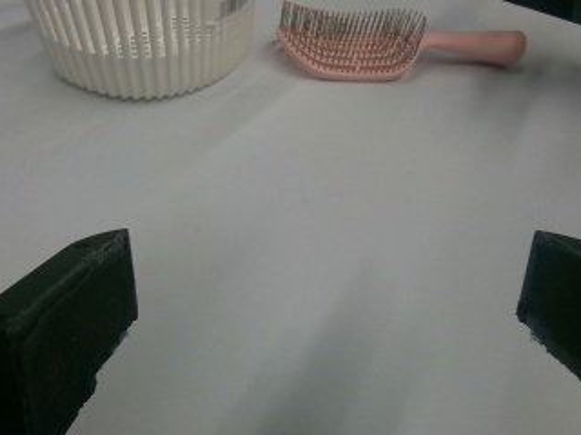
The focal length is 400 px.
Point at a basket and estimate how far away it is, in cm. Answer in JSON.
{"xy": [135, 49], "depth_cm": 22.4}
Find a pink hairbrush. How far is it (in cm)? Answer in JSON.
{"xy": [347, 46], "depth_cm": 32.1}
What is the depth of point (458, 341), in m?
0.176
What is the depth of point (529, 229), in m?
0.229
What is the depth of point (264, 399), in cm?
14.8
